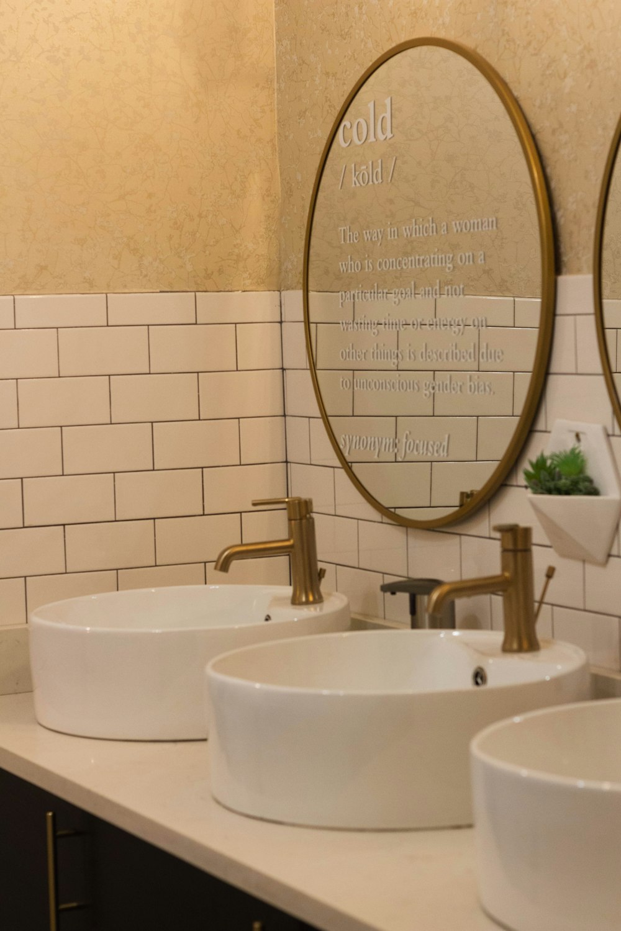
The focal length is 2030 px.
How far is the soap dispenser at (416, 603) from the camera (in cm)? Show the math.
Opposite edges: (380, 586), (454, 628)
Actual span: about 12.2 cm
Span in pixels = sqrt((454 - 380)^2 + (628 - 586)^2) = 85 px
Distance from the camera = focal length * actual span / span in pixels = 2030 * 12.2 / 85 = 291.4 cm
